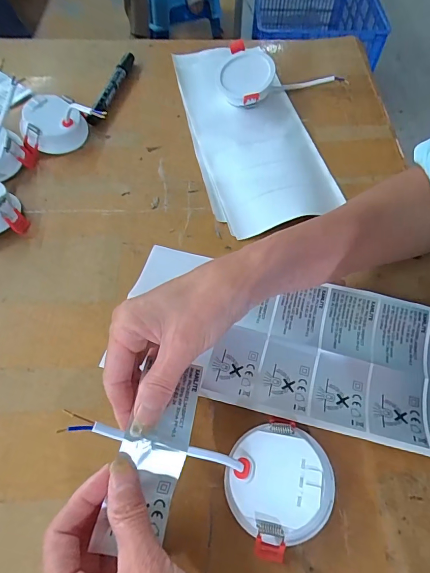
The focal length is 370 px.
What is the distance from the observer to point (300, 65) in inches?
21.33

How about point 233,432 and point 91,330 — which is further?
point 91,330

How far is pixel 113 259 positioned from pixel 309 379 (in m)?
0.21

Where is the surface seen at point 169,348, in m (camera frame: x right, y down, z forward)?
(-0.027, 0.037, 0.221)

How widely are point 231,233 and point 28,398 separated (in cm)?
22.9

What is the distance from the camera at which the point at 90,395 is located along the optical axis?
11.50 inches

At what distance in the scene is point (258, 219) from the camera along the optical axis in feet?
1.22

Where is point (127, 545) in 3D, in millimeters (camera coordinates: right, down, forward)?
(-43, 128, 185)

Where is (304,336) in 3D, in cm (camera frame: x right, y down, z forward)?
(7.5, 4.2, 31.4)

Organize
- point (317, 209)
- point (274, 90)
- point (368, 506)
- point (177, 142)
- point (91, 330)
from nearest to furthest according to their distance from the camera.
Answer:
point (368, 506) → point (91, 330) → point (317, 209) → point (177, 142) → point (274, 90)

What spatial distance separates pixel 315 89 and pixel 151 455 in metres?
0.48

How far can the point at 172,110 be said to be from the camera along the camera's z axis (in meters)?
0.47

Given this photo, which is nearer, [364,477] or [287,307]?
[364,477]

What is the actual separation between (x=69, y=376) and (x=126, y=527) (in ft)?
0.46

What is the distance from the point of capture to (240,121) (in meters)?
0.46

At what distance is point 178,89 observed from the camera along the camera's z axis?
486mm

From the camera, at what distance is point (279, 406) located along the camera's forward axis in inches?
11.10

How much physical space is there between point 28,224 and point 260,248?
0.26 meters

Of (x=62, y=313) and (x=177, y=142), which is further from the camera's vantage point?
(x=177, y=142)

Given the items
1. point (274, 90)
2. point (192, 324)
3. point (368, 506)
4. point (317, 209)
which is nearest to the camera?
point (192, 324)

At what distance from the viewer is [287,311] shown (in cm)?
32.7

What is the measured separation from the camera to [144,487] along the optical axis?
0.732 ft

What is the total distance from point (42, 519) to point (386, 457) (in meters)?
0.24
